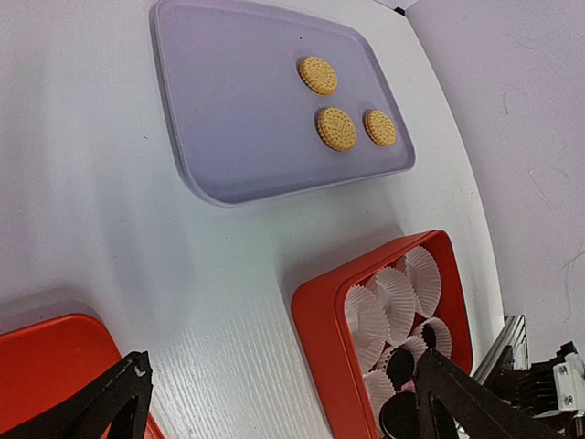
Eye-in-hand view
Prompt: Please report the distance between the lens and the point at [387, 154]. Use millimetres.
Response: I'd estimate 364 mm.

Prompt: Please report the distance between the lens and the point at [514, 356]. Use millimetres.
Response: I'd estimate 488 mm.

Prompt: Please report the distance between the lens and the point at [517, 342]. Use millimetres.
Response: I'd estimate 512 mm.

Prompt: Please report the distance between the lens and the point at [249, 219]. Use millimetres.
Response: I'd estimate 243 mm.

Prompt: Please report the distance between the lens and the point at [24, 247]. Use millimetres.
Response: I'd estimate 147 mm.

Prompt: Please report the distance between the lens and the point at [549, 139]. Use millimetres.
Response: I'd estimate 427 mm.

